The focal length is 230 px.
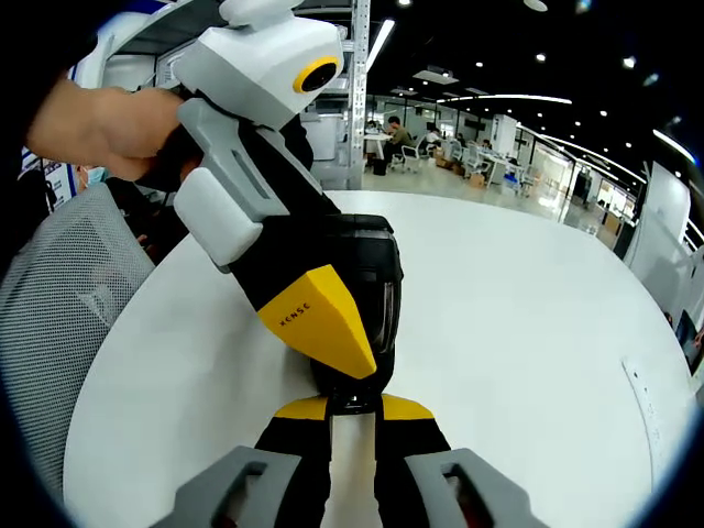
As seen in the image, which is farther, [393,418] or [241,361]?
[241,361]

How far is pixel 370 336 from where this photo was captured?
0.326 ft

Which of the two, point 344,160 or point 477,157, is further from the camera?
point 477,157

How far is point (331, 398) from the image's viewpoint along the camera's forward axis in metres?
0.111

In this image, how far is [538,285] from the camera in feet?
0.733

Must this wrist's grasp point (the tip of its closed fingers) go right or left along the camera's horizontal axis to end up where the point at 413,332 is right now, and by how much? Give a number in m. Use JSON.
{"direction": "right", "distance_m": 0.039}

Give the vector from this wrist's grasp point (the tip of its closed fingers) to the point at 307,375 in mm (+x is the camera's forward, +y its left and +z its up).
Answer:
(13, 34, 1)

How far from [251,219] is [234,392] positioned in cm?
11.1

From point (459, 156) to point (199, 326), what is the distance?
198.13 inches

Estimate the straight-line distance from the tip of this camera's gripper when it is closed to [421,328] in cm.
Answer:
7.0

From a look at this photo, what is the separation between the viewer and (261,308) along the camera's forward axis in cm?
7.4

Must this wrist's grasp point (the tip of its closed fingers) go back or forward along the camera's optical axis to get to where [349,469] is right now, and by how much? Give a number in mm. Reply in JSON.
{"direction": "back", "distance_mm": 35}

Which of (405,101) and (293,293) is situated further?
(405,101)

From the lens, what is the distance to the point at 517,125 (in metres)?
3.620

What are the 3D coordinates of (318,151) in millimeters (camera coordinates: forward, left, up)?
(858, 151, 539)

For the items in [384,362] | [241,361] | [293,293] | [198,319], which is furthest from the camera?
[198,319]

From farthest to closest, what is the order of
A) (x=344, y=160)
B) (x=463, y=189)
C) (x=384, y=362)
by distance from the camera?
(x=463, y=189), (x=344, y=160), (x=384, y=362)

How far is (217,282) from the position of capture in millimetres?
205

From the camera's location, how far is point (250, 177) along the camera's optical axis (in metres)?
0.075

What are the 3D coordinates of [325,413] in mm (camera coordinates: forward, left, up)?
(83, 12, -54)

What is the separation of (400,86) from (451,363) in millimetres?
6071

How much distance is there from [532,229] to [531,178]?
4.966 meters

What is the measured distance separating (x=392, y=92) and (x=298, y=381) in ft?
20.094

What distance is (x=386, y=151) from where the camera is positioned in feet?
11.004

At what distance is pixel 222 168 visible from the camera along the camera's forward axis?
2.41 inches

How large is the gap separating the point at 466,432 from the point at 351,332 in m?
0.102

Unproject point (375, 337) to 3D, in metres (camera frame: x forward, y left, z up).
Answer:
(0.100, -0.009, -0.025)
